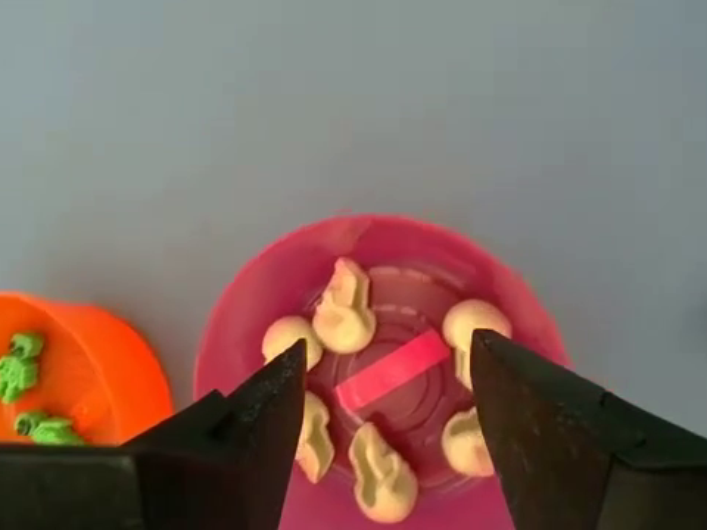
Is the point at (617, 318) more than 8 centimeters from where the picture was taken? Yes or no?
Yes.
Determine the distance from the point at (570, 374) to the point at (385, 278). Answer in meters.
0.102 meters
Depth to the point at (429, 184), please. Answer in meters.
0.180 meters, roughly.
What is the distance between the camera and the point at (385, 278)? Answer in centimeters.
Roughly 17.9 centimeters.
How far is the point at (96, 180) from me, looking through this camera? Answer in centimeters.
About 21.5 centimeters.
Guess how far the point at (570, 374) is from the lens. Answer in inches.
I'd estimate 3.2 inches.
